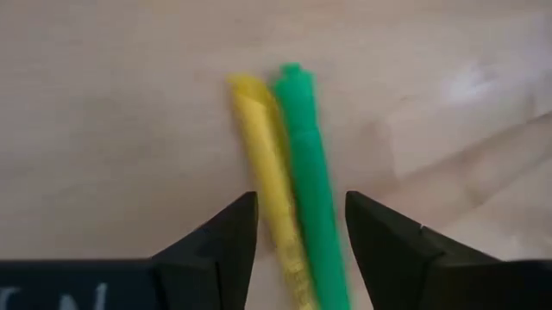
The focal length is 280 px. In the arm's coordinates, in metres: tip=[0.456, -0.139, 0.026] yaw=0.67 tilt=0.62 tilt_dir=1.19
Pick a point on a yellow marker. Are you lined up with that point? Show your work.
Yellow marker: at (269, 186)
Going straight down, the gripper lands at: (281, 198)
Gap right in the image ≈ -0.006 m
Gap up in the image ≈ 0.006 m
Image right, in the arm's axes = (cos(yaw), sin(yaw)) = (cos(0.67), sin(0.67)) = (0.784, 0.621)
Image up, in the arm's axes = (-sin(yaw), cos(yaw)) = (-0.621, 0.784)
Move = gap right * image right + gap up * image up = -0.006 * (0.784, 0.621) + 0.006 * (-0.621, 0.784) = (-0.008, 0.001) m
Target = tip + move = (0.456, -0.139) + (-0.008, 0.001) = (0.448, -0.138) m
Length of the move = sqrt((-0.008)^2 + 0.001^2) = 0.008 m
Lined up (within 0.02 m)? 0.008 < 0.02, so yes
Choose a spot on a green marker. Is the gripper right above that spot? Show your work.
Green marker: at (312, 186)
Going straight down, the gripper lands at: (281, 198)
Gap right in the image ≈ 0.013 m
Gap up in the image ≈ 0.005 m
Image right, in the arm's axes = (cos(yaw), sin(yaw)) = (cos(0.67), sin(0.67)) = (0.784, 0.621)
Image up, in the arm's axes = (-sin(yaw), cos(yaw)) = (-0.621, 0.784)
Move = gap right * image right + gap up * image up = 0.013 * (0.784, 0.621) + 0.005 * (-0.621, 0.784) = (0.007, 0.012) m
Target = tip + move = (0.456, -0.139) + (0.007, 0.012) = (0.463, -0.127) m
Length of the move = sqrt(0.007^2 + 0.012^2) = 0.014 m
Lined up (within 0.02 m)? 0.014 < 0.02, so yes
